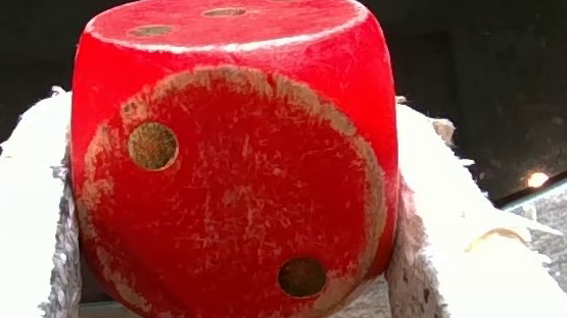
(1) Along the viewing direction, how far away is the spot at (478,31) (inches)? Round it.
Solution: 9 inches.
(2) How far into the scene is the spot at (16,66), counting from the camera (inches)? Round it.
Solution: 8 inches.
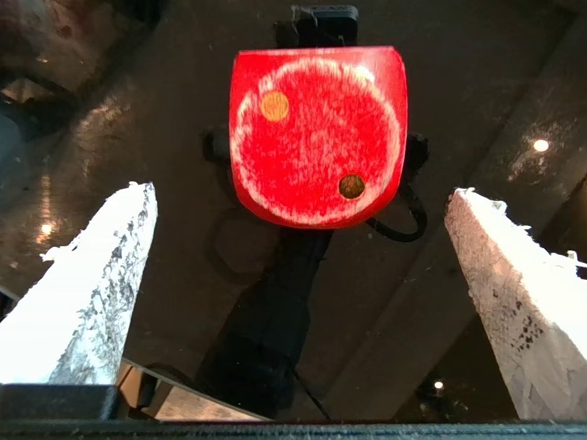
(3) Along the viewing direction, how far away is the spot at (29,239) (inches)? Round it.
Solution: 7 inches.
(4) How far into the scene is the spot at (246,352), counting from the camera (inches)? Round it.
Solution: 8 inches.
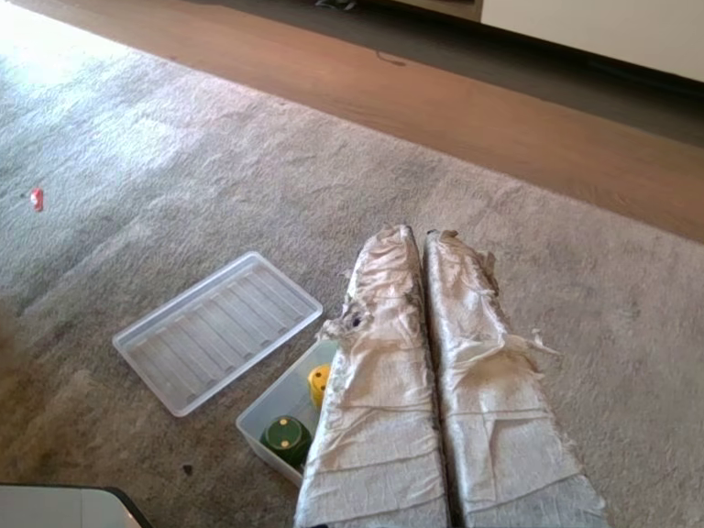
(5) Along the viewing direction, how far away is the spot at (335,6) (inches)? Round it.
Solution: 67 inches.
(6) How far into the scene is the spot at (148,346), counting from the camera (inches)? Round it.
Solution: 35 inches.
